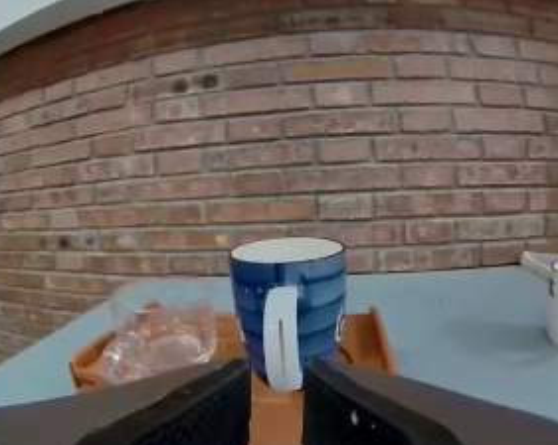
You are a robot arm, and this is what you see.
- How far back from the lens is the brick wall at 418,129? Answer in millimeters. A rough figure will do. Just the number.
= 567
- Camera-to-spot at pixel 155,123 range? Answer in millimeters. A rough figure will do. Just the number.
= 629
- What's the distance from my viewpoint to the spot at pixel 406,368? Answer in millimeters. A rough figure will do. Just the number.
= 293
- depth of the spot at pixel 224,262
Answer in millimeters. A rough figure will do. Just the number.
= 650
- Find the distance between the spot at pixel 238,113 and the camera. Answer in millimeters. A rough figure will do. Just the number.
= 606
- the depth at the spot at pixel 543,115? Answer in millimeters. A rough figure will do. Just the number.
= 524
